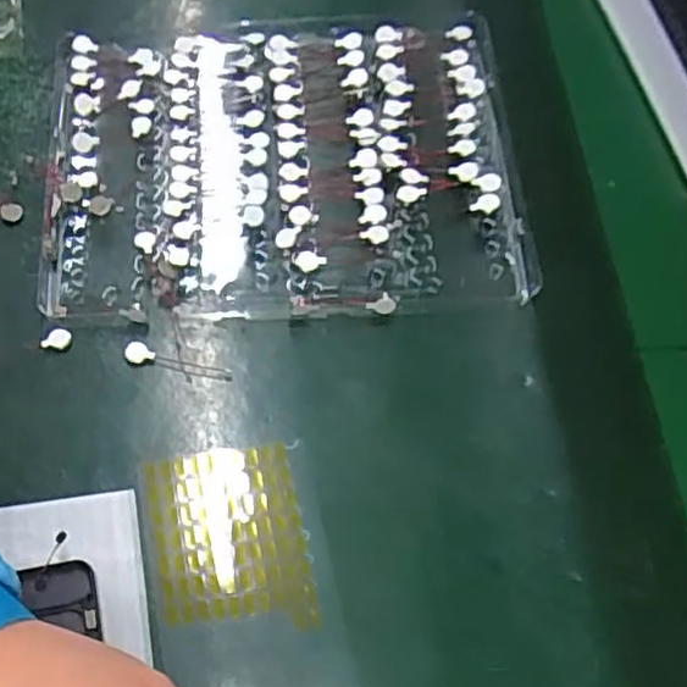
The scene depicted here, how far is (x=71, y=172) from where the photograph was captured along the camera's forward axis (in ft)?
1.157

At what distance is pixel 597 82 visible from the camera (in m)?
0.402

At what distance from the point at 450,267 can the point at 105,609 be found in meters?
0.206

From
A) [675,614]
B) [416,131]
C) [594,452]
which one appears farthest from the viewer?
[416,131]

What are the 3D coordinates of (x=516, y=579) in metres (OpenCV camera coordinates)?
(0.065, 0.091, 0.284)

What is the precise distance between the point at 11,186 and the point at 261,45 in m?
0.143

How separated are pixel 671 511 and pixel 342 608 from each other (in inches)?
5.10

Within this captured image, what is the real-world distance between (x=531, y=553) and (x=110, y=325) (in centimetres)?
19.9

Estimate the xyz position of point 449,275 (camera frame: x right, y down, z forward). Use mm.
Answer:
(42, -26, 341)

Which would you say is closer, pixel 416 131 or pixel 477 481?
pixel 477 481

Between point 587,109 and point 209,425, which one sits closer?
point 209,425

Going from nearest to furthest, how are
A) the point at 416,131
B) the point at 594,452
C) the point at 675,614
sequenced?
the point at 675,614 → the point at 594,452 → the point at 416,131

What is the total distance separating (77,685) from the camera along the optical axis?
18.3 centimetres

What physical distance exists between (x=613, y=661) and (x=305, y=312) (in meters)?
0.182

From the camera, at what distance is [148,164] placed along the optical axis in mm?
359

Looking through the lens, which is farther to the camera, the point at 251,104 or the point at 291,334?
the point at 251,104

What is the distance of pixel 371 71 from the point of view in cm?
39.3

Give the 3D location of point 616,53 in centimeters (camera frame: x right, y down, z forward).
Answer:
(11.9, -12.6, 40.1)

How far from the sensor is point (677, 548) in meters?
0.292

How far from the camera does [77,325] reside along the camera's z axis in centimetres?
31.5

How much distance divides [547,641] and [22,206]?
298 millimetres

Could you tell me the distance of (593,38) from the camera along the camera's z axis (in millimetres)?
402

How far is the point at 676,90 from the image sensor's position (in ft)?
1.343
